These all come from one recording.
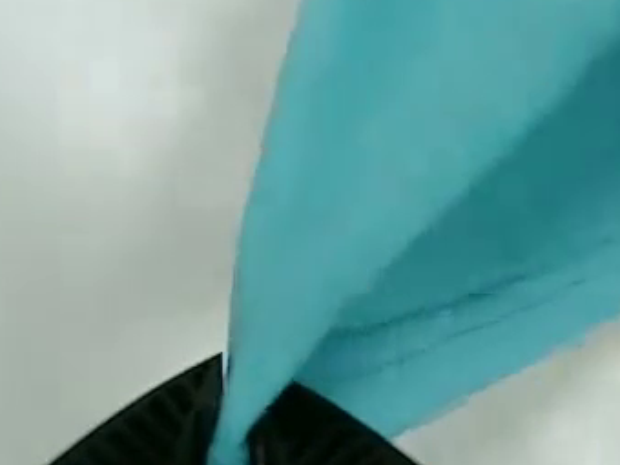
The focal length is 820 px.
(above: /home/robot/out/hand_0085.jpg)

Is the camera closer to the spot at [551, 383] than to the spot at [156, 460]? no
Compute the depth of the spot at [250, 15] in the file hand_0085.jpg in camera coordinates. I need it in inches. approx. 11.1 inches
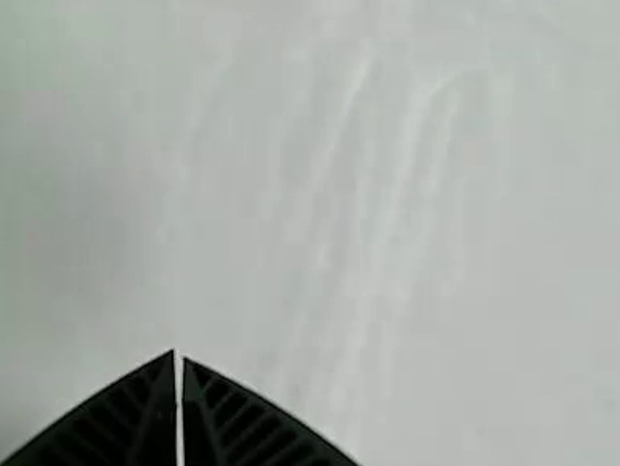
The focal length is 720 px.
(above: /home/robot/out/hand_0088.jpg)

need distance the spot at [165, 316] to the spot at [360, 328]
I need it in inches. approx. 2.1 inches
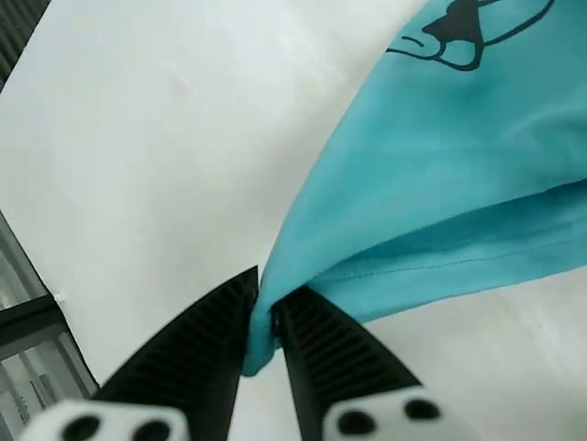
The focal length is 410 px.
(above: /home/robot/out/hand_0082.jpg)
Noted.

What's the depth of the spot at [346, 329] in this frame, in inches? approx. 4.2 inches
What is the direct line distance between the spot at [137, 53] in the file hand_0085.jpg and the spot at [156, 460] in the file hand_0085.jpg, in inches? approx. 8.5 inches
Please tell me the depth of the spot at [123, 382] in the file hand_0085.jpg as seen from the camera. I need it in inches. approx. 12.7 inches
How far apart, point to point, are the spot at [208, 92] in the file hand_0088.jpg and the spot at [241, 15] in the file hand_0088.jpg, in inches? approx. 0.9 inches
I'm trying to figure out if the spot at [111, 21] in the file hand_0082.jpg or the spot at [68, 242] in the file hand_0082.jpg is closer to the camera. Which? the spot at [111, 21] in the file hand_0082.jpg
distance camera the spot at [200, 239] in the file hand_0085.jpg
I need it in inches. approx. 11.8 inches
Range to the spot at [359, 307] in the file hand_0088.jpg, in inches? approx. 7.6 inches
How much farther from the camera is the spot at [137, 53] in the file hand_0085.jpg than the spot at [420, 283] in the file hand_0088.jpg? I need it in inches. 4.1 inches
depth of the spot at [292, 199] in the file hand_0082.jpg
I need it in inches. approx. 12.1 inches
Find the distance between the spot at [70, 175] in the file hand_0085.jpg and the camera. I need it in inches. approx. 12.4 inches
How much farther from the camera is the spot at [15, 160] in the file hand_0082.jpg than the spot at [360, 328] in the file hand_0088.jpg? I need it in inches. 10.4 inches
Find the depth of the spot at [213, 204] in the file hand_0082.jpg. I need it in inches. approx. 13.5 inches
